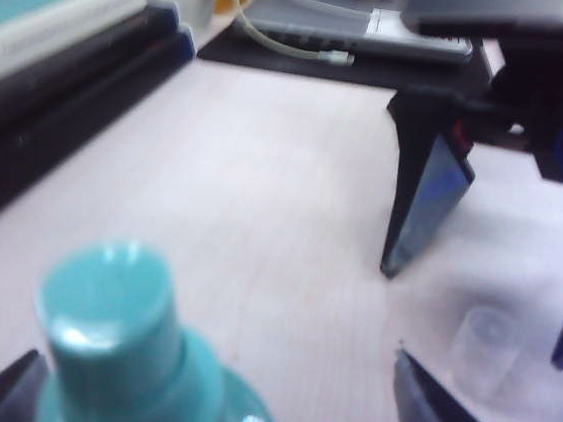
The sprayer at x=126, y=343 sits 5 cm from the gripper's fingertips.
